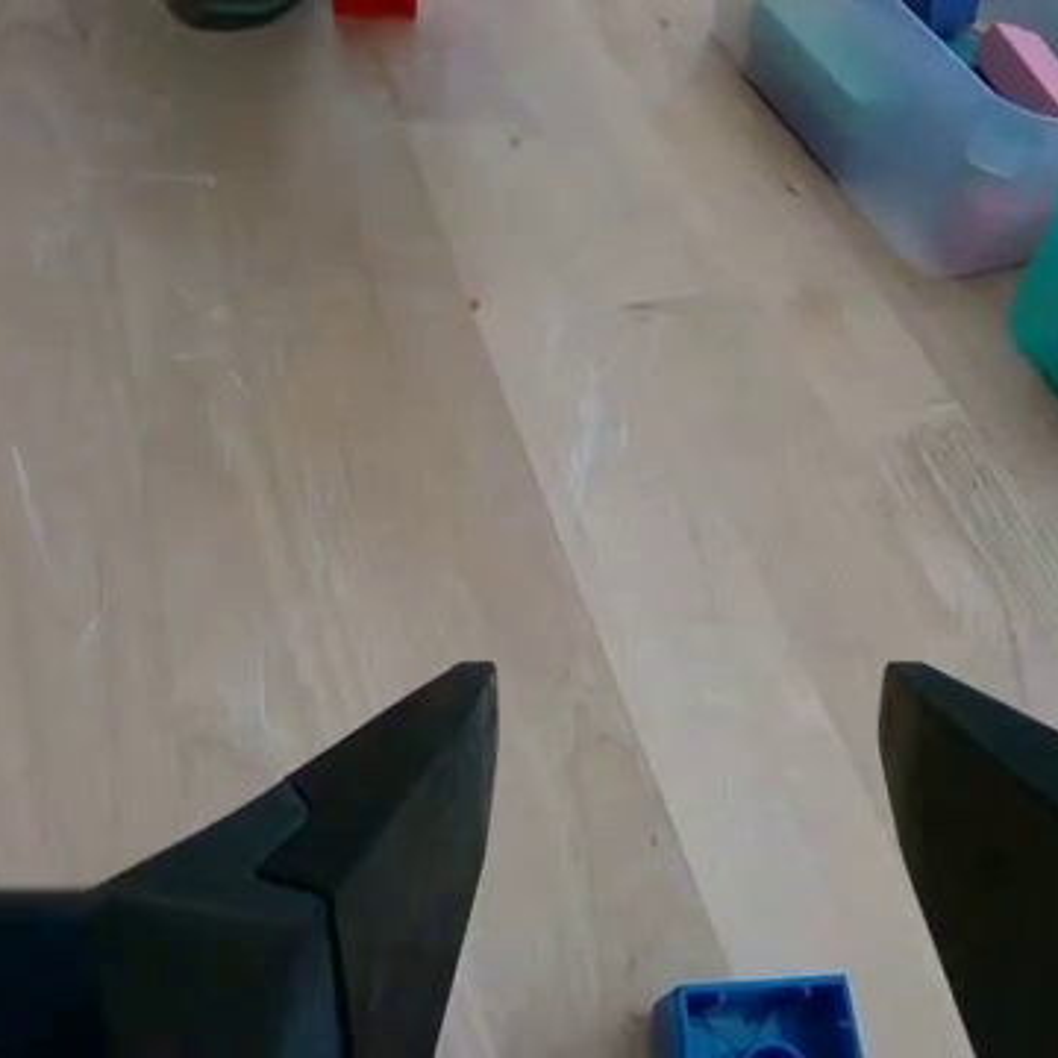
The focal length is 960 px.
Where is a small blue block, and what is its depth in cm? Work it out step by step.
Position in the image: (747, 1015)
Opposite edges: (656, 1016), (853, 1016)
Size in the image = 853 - 656 = 197 px
Actual size ≈ 3.4 cm
Depth = focal length * actual size / size in the image = 960 * 3.4 / 197 = 16.6 cm
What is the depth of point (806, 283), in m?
0.318
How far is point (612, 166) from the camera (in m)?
0.335
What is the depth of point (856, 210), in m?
0.348
